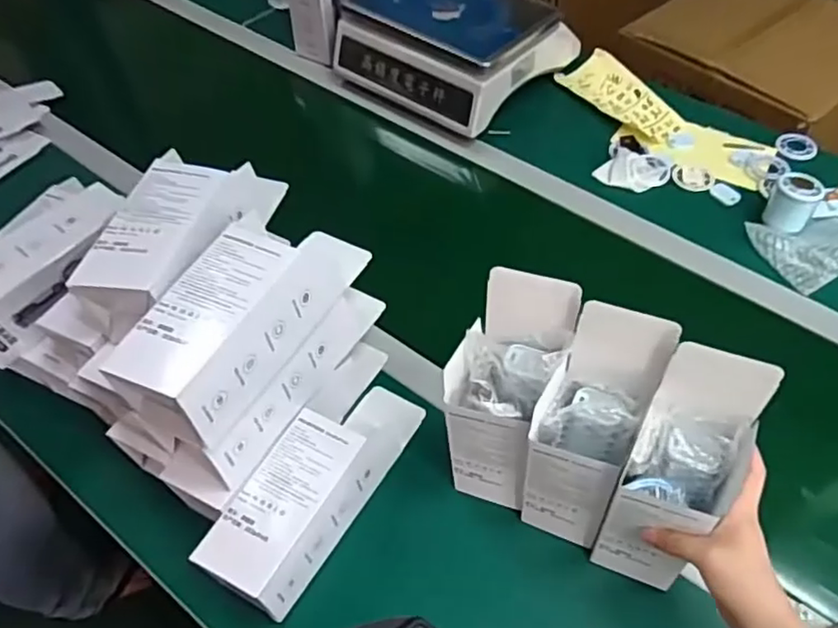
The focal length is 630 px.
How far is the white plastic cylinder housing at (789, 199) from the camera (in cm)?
79.5
